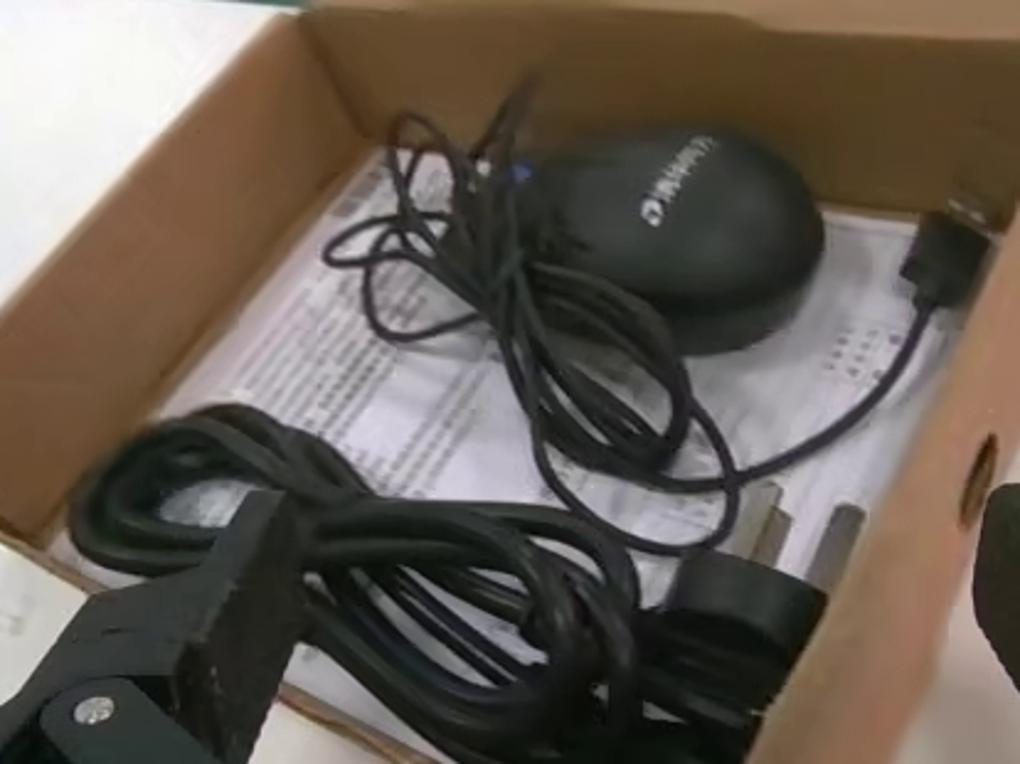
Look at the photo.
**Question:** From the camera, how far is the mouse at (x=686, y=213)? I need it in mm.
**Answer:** 239

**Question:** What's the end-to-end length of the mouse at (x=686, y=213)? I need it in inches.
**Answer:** 2.6

